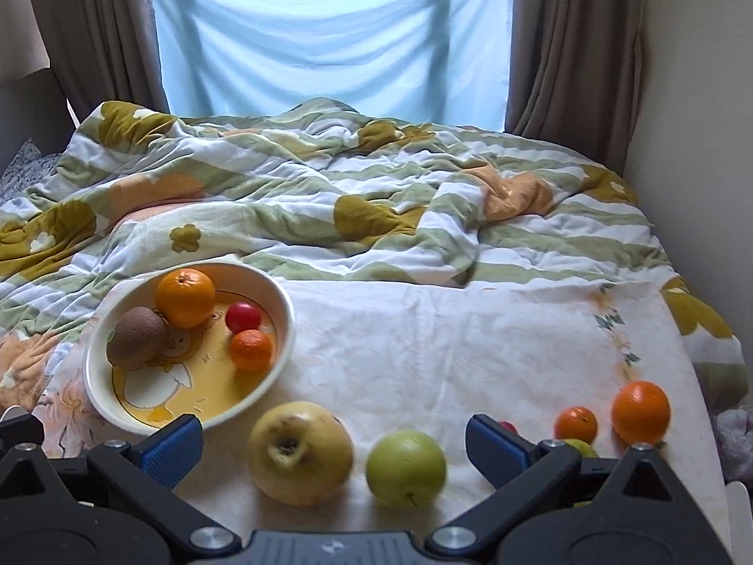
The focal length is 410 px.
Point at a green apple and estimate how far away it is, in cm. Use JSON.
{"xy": [407, 464], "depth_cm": 23.6}
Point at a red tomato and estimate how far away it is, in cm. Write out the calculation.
Pixel: (241, 316)
Endpoints: (225, 321), (260, 312)
Span in pixels = √((260 - 225)² + (321 - 312)²) = 36 px
True span ≈ 3.2 cm
Depth = focal length · true span / span in pixels = 410 · 3.2 / 36 = 36.4 cm
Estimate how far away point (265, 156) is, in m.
0.913
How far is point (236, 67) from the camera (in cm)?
130.0
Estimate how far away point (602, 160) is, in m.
1.130
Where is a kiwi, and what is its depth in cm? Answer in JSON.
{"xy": [139, 333], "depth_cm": 32.5}
